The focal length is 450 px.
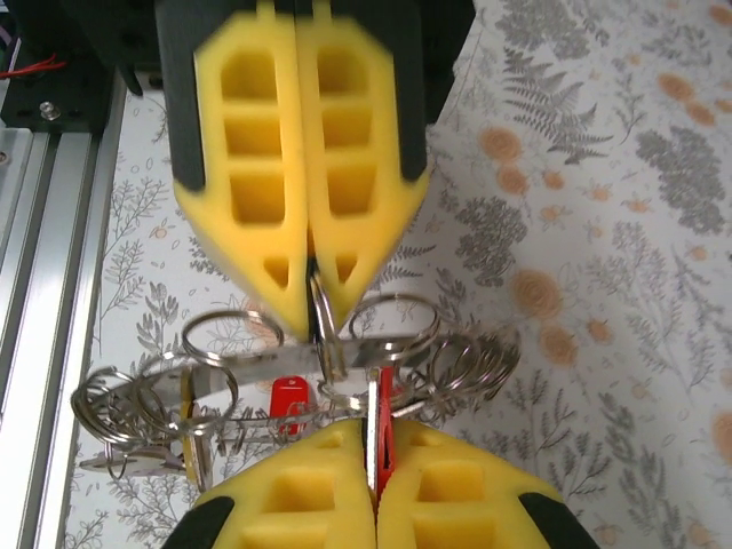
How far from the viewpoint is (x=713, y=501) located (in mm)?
288

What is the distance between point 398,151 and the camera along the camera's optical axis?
0.304ft

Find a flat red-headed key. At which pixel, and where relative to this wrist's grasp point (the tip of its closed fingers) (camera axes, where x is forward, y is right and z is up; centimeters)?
[382,402], offset (-1.6, 0.1, 1.3)

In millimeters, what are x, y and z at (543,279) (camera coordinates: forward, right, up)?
(345, 135, -4)

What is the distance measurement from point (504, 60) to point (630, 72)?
14.4 centimetres

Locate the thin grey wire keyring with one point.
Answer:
(325, 334)

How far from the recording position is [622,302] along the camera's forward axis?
0.346 meters

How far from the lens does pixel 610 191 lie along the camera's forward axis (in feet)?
1.299

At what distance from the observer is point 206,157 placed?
0.085m

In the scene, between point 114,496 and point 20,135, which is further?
point 20,135

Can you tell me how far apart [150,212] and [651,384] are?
38.4 centimetres

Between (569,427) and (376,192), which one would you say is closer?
(376,192)

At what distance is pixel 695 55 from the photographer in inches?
19.99

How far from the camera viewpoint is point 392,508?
61 mm

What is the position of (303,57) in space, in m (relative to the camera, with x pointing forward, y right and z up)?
(0.087, -0.013, 0.043)

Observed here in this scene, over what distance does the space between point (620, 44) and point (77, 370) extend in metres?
0.606

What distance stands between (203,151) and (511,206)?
0.326 meters

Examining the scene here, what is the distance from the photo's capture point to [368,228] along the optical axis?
3.63 inches

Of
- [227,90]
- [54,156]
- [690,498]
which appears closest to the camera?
[227,90]
